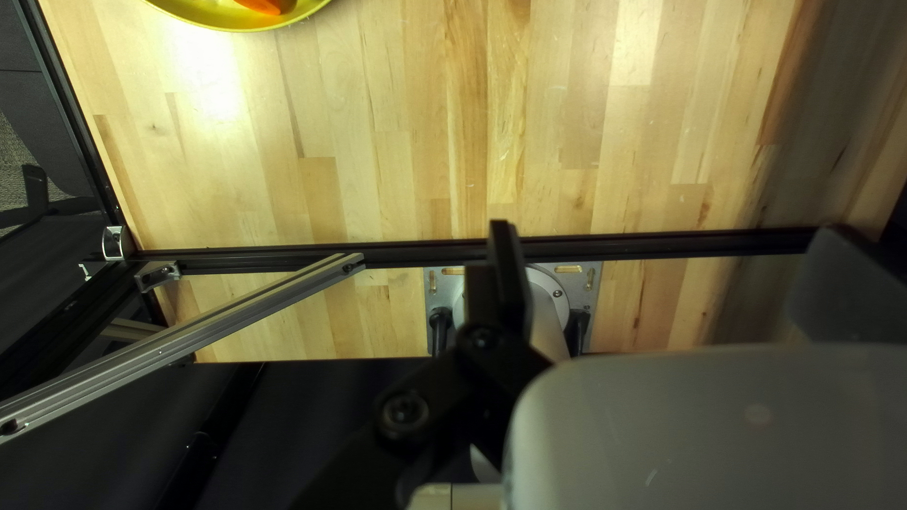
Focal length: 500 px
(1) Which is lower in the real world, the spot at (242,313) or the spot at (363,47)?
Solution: spot at (363,47)
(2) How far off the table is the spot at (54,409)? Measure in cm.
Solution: 21.6
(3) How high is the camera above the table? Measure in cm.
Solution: 45.0
